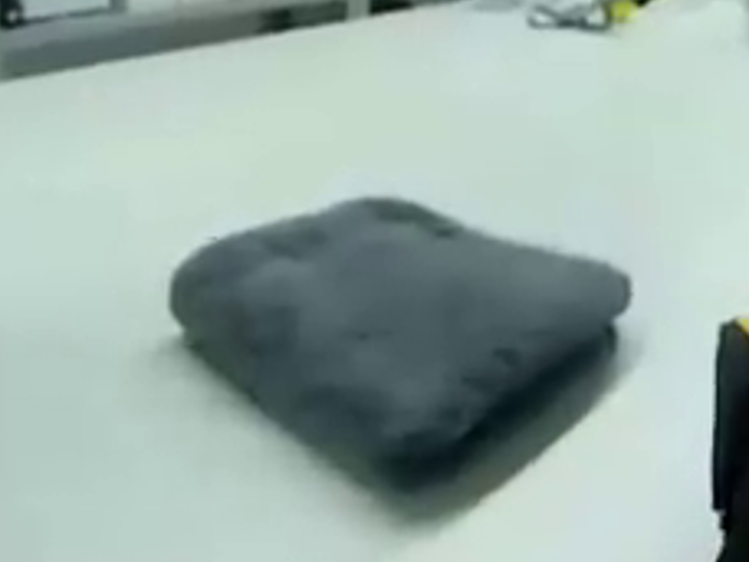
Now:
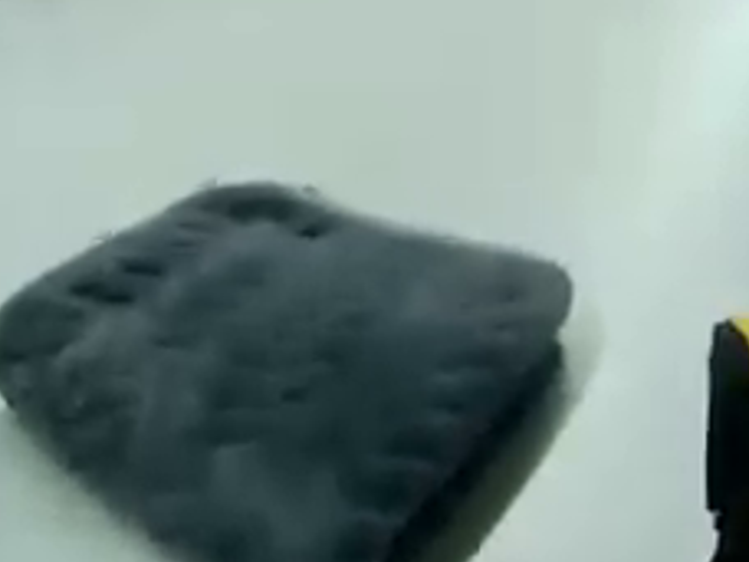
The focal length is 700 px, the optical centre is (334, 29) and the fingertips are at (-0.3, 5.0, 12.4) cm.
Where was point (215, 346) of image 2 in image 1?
[361, 289]
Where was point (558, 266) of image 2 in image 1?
[622, 273]
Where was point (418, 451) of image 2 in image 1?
[504, 362]
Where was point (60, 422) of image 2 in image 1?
[242, 321]
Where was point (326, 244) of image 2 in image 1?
[451, 242]
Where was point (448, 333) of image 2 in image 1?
[533, 300]
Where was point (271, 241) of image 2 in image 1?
[411, 235]
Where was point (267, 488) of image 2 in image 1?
[392, 372]
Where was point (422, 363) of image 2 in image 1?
[512, 315]
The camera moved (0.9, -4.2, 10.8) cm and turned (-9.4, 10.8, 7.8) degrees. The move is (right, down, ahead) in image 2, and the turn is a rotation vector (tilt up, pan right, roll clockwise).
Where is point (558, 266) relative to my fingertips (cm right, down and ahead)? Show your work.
In image 1: (622, 273)
Lens distortion: significant, but it mostly cancels in the depth
Corrected for the turn = (622, 273) rotated by (9.4, -10.8, -7.8) degrees = (490, 112)
Parallax in y = 112 - 266 = -154 px
Pixels from centre = 112 - 29 = 83 px
Depth = (focal length * move down - pixels from centre * move ahead) / parallax = (700 * (-4.2) - 83 * 10.8) / (-154) = (-2940 - 896.4) / (-154) = -3836.4 / (-154) = 24.9 cm
Right of the camera ~ 8.7 cm
Down from the camera ~ 9.2 cm
From the fingertips = (right, down, depth) - fingertips = (8.7, 9.2, 24.9) - (-0.3, 5.0, 12.4) = (9.0, 4.2, 12.5) cm
Between the fingers? no
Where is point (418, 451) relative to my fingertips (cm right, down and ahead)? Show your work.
In image 1: (504, 362)
Lens distortion: too large to triangulate
Depth by eye ~ 18.4 cm
Right of the camera ~ 2.6 cm
Down from the camera ~ 12.9 cm
From the fingertips = (right, down, depth) - fingertips = (2.6, 12.9, 18.4) - (-0.3, 5.0, 12.4) = (2.9, 7.9, 6.0) cm
Between the fingers? no
